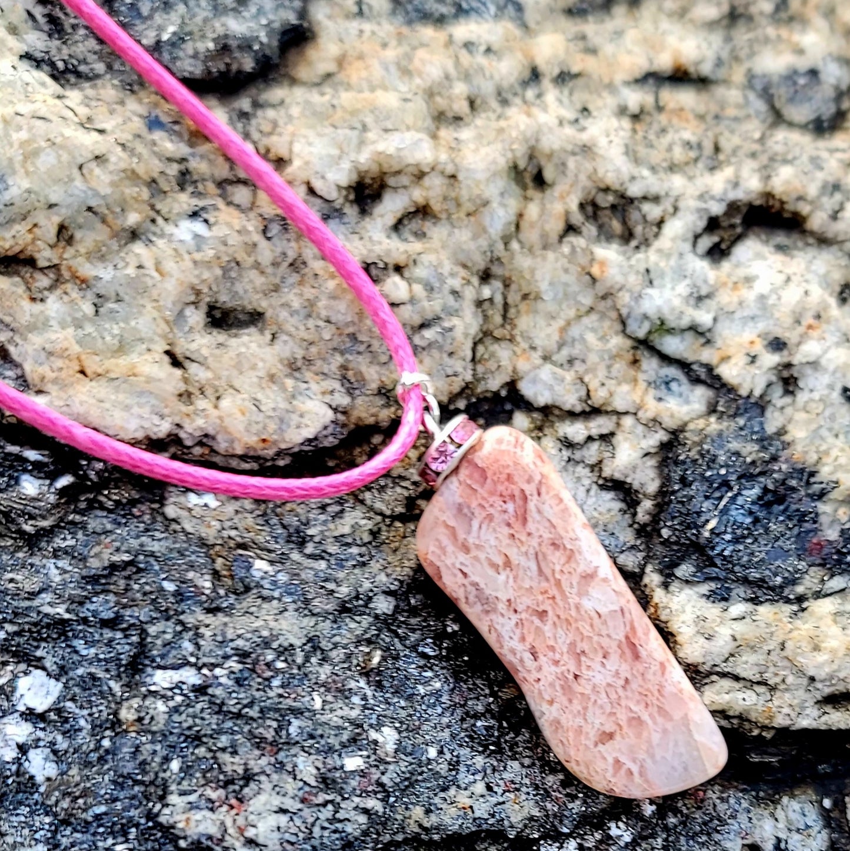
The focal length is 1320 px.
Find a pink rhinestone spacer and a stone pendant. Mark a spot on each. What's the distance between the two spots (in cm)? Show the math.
Pink rhinestone spacer: pixel (449, 449), depth ≈ 10.2 cm
Stone pendant: pixel (562, 617), depth ≈ 10.2 cm
Gap across the image ≈ 1.6 cm
Depth gap = 10.2 - 10.2 = 0.0 cm
Straight-line distance = √(gap across the image² + depth gap²) = √(1.6² + 0.0²) = 1.6 cm
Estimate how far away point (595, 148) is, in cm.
10.8
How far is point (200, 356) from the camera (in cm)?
10.4
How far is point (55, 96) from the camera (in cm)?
10.3
